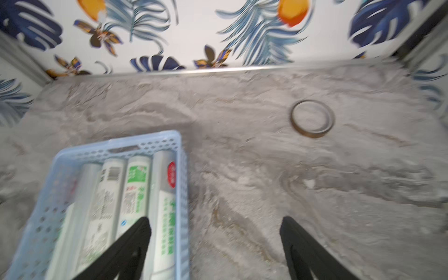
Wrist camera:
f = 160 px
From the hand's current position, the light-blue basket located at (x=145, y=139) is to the left.
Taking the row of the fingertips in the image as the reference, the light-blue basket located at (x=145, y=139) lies above it.
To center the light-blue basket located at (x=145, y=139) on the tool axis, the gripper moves 15.1 cm left and 6.2 cm down.
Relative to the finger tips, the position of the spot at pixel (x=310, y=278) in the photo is lower.
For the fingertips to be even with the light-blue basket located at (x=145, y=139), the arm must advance 22.5 cm.
